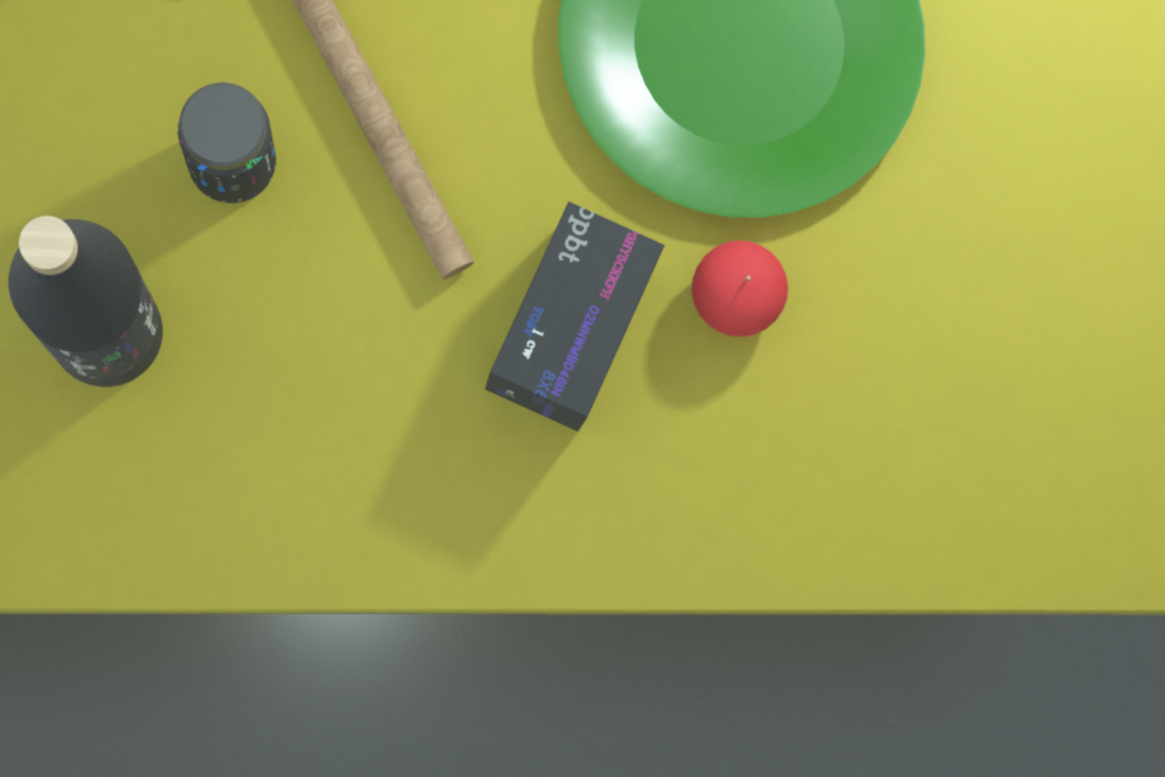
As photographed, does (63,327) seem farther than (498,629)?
No

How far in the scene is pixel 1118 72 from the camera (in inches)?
68.48

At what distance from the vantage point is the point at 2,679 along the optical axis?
2.325 m

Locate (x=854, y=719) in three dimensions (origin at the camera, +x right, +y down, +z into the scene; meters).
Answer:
(0.265, 0.323, 2.386)

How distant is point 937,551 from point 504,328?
0.335m

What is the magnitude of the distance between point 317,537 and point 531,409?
16.9cm

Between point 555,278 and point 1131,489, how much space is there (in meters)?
0.433

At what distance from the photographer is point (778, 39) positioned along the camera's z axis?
171.8 cm

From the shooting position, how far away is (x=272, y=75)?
5.541 feet

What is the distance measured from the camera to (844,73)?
5.636 ft

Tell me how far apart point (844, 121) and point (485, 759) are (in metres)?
0.886

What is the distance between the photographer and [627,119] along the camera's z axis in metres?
1.693

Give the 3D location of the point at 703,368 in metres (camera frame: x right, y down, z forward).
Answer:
(0.083, -0.013, 1.684)

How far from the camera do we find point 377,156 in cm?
167.2

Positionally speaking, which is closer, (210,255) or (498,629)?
(210,255)

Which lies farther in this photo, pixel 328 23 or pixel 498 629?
pixel 498 629

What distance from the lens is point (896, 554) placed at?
167.7cm
